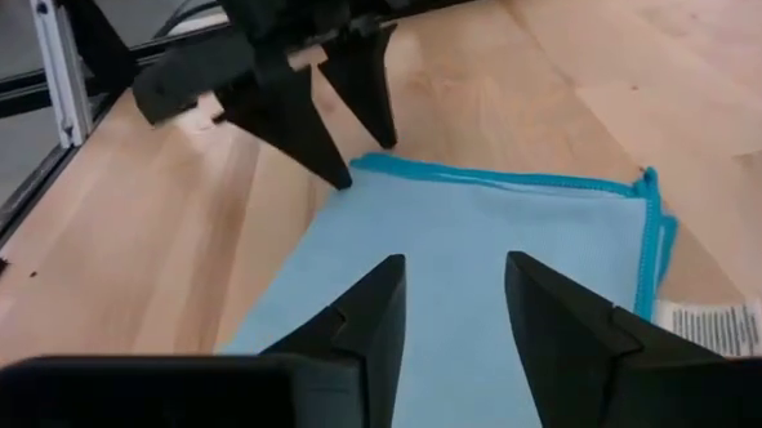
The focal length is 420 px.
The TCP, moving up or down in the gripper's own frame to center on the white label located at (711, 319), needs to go 5 centimetres down.
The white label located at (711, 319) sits 13 centimetres from the gripper's fingertips.
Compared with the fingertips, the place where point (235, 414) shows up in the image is lower.
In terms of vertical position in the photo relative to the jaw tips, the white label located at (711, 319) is further down.
